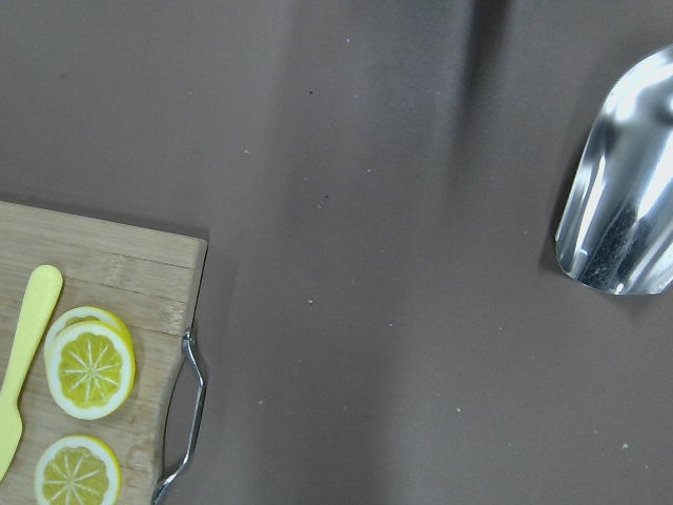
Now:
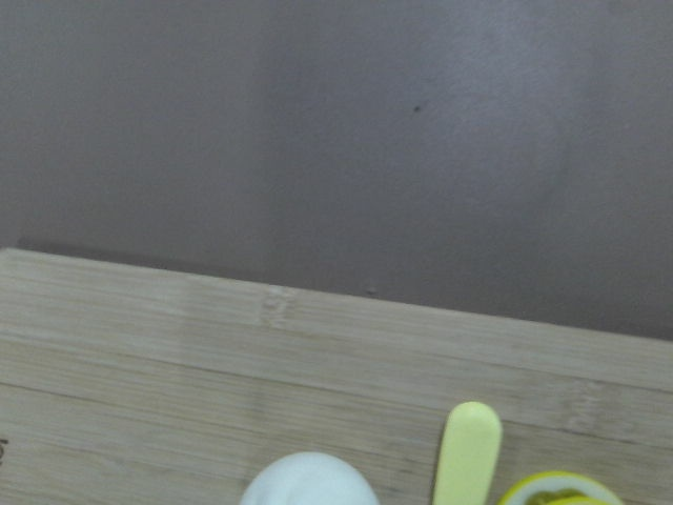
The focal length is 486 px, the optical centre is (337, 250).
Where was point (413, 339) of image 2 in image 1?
[24, 227]
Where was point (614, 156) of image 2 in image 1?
[177, 114]
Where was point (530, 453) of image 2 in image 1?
[81, 297]
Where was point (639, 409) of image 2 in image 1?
[146, 273]
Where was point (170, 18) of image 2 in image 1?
out of view
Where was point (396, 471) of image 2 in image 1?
[6, 306]
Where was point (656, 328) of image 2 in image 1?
[186, 228]
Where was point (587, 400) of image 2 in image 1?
[117, 267]
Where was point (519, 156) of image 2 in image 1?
[119, 111]
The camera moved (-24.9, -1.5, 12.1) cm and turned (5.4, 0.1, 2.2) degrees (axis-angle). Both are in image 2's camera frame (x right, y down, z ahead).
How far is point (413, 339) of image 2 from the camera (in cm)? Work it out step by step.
Same point in image 1: (24, 227)
Lens distortion: small
With the camera's turn undone = (24, 227) rotated by (-5.4, -0.1, -2.2) degrees = (23, 285)
Shift in x = 23 - 413 = -390 px
Pixels from centre = 23 - 337 = -314 px
Depth = (focal length * move right - pixels from centre * move ahead) / shift = (486 * (-24.9) - (-314) * 12.1) / (-390) = (-12101.4 - (-3799.4)) / (-390) = -8302 / (-390) = 21.3 cm
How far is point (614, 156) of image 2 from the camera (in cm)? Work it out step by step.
Same point in image 1: (177, 114)
Lens distortion: small
With the camera's turn undone = (177, 114) rotated by (-5.4, -0.1, -2.2) degrees = (175, 168)
Shift in x = 175 - 614 = -439 px
Pixels from centre = 175 - 337 = -162 px
Depth = (focal length * move right - pixels from centre * move ahead) / shift = (486 * (-24.9) - (-162) * 12.1) / (-439) = (-12101.4 - (-1960.2)) / (-439) = -10141.2 / (-439) = 23.1 cm
